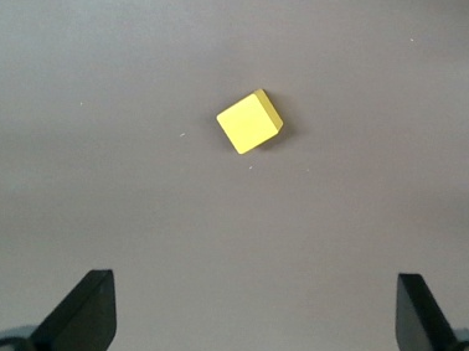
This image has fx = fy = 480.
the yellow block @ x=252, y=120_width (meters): 0.057
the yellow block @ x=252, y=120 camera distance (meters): 0.501
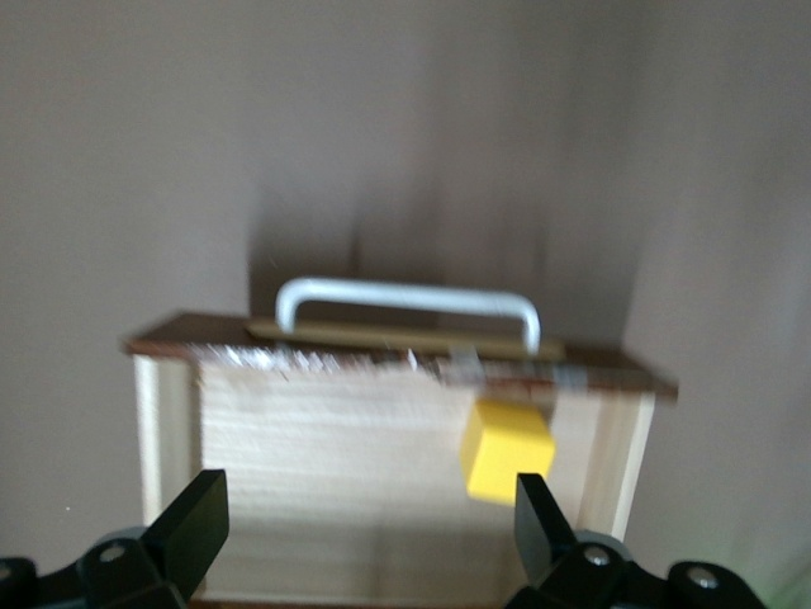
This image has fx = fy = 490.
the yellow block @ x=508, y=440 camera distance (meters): 0.334
